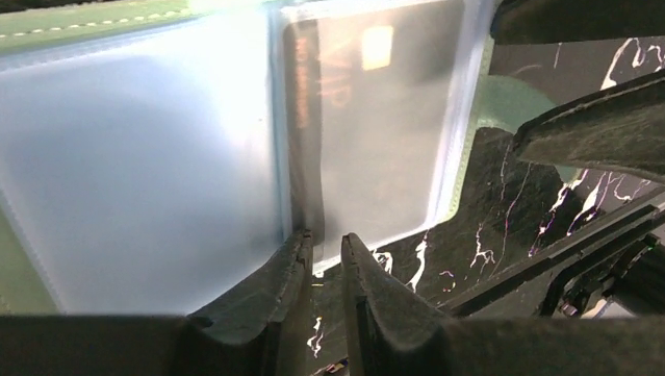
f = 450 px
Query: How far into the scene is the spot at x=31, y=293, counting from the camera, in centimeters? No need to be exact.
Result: 11 cm
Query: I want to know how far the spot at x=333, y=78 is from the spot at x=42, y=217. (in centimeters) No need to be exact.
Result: 8 cm
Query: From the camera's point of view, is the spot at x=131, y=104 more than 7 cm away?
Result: yep
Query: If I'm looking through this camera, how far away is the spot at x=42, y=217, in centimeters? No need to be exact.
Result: 10 cm
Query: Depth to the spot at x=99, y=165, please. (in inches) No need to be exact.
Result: 4 in
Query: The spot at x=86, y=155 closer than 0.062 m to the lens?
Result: nope
